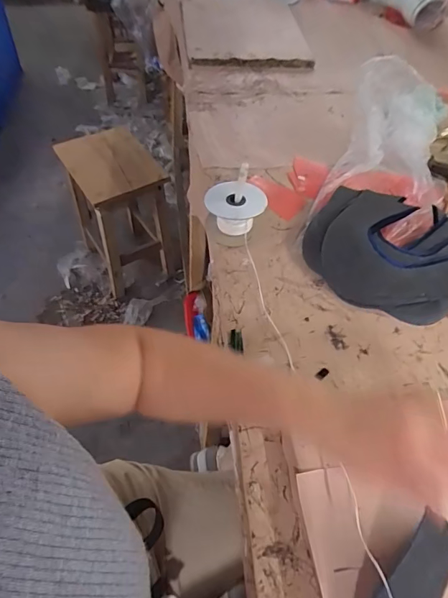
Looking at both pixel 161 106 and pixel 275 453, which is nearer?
pixel 275 453

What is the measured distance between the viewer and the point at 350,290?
1.911 ft

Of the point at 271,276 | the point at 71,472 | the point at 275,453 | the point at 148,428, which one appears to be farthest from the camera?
the point at 148,428

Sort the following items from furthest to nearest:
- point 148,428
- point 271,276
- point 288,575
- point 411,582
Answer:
point 148,428 → point 271,276 → point 288,575 → point 411,582

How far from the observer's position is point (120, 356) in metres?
0.372

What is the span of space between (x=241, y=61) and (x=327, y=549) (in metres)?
0.966

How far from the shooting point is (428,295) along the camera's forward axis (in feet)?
1.811

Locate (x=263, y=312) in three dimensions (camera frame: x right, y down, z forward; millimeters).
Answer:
(53, 18, 561)

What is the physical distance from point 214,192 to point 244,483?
1.309 ft

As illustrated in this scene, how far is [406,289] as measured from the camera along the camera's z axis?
21.91 inches

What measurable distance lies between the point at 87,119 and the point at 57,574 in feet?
7.116

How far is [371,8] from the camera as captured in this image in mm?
1189

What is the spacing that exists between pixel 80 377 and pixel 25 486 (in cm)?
10.1

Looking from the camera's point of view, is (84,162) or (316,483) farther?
(84,162)

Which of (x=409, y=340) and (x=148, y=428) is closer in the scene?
(x=409, y=340)

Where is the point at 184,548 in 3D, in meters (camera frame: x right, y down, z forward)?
(-0.051, 0.317, 0.535)

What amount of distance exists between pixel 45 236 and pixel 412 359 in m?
1.472

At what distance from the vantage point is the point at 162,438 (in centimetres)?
118.1

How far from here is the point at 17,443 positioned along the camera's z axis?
253 millimetres

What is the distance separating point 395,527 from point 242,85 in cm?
86.2

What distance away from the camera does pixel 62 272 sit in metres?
1.479

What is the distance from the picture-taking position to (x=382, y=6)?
119.3 centimetres

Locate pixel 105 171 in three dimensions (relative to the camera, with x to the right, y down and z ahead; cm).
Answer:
(-33.3, -35.9, 118.3)
